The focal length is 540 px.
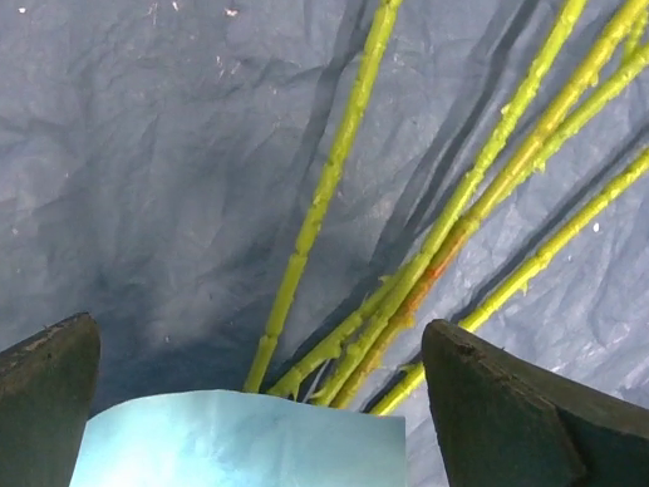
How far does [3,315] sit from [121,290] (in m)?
0.033

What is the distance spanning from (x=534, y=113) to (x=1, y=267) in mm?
158

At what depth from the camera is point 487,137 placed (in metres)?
0.167

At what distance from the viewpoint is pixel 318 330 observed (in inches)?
6.74

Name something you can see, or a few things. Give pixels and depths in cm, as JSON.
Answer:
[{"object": "stems", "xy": [330, 171], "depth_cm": 15.6}]

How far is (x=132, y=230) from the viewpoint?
0.476ft

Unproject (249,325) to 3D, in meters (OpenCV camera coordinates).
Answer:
(-0.023, 0.025, 0.164)

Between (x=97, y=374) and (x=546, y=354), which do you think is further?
(x=546, y=354)

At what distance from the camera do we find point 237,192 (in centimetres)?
15.0

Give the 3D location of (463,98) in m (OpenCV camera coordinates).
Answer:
(0.039, -0.041, 0.162)

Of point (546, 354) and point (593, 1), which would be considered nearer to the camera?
point (593, 1)

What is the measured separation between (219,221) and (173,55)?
0.045 metres

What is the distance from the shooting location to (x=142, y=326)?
154mm

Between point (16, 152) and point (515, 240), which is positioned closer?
point (16, 152)

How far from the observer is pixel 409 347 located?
183 millimetres

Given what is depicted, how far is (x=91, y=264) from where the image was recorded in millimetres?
144

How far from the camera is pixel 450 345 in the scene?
12.7 centimetres

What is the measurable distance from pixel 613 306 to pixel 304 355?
113mm
